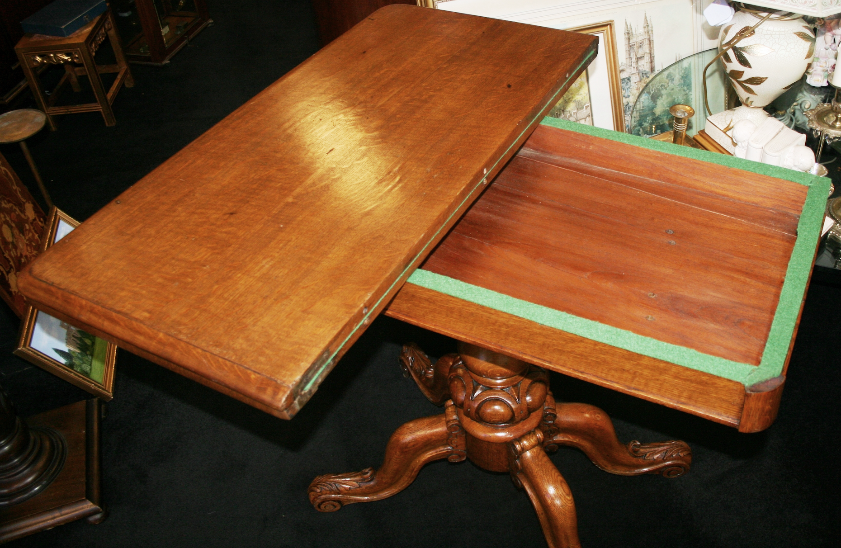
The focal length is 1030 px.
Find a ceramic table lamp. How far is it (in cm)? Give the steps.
Location: (760, 65)
Edges: (720, 143), (787, 13)
Size in the image = √((787 − 720)² + (143 − 13)²) = 146 px
Actual size ≈ 27.3 cm
Distance = focal length × actual size / size in the image = 1030 × 27.3 / 146 = 192.6 cm
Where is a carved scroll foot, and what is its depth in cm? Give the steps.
Location: (394, 466)
Edges: (314, 505), (459, 428)
Size in the image = √((459 − 314)² + (505 − 428)²) = 164 px
Actual size ≈ 29.9 cm
Distance = focal length × actual size / size in the image = 1030 × 29.9 / 164 = 187.8 cm
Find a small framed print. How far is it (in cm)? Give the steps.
Location: (66, 337)
Edges: (49, 213), (80, 387)
Size in the image = √((80 − 49)² + (387 − 213)²) = 177 px
Actual size ≈ 36.3 cm
Distance = focal length × actual size / size in the image = 1030 × 36.3 / 177 = 211.2 cm
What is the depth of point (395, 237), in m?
1.31
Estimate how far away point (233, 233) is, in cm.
134.0
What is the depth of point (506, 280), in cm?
152.3
